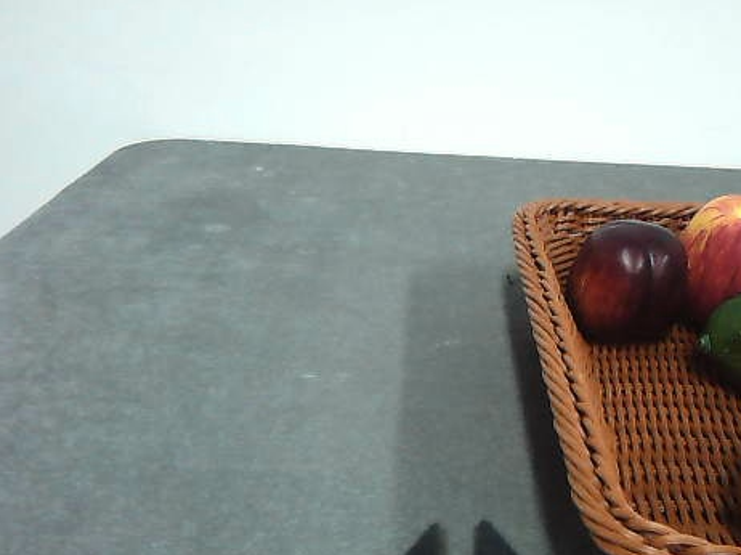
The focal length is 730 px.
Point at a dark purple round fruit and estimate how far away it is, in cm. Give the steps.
Position in the image: (629, 273)
Edge pixels: (627, 220), (627, 340)
Size in pixels = 340 − 220 = 120 px
True size ≈ 6.3 cm
Distance = focal length × true size / size in pixels = 730 × 6.3 / 120 = 38.3 cm
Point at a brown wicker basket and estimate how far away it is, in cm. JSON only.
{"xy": [658, 437], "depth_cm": 32.8}
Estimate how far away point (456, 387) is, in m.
0.372
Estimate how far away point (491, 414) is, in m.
0.353
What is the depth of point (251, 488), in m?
0.300
